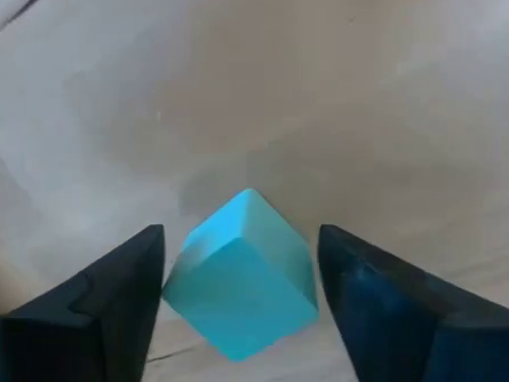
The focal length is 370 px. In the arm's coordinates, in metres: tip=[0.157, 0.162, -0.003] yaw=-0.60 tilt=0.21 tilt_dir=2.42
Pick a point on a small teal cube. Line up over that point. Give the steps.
Small teal cube: at (243, 273)
Going straight down, the gripper lands at: (245, 244)
Offset right in the picture ≈ 0.001 m
Offset up in the picture ≈ 0.002 m
Picture right, in the arm's axes = (cos(yaw), sin(yaw)) = (cos(-0.60), sin(-0.60)) = (0.825, -0.565)
Picture up, in the arm's axes = (-sin(yaw), cos(yaw)) = (0.565, 0.825)
Move = offset right × picture right + offset up × picture up = 0.001 × (0.825, -0.565) + 0.002 × (0.565, 0.825) = (0.002, 0.001) m
New position = tip + move = (0.157, 0.162) + (0.002, 0.001) = (0.159, 0.163) m
Distance to move = √(0.002² + 0.001²) = 0.002 m
Already lined up (within 0.02 m)? 0.002 < 0.02, so yes
